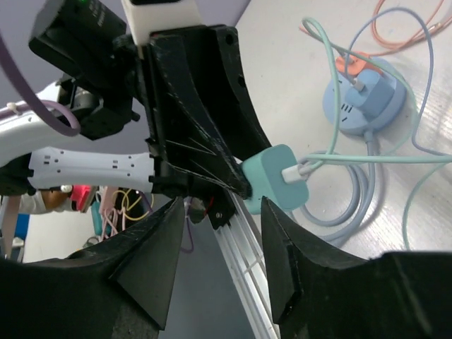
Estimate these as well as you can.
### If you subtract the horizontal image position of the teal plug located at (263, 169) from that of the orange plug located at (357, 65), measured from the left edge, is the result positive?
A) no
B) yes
B) yes

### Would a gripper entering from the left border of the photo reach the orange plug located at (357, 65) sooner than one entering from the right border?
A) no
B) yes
A) no

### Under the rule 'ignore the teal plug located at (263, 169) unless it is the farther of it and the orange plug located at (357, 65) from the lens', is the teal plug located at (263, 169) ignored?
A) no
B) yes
B) yes

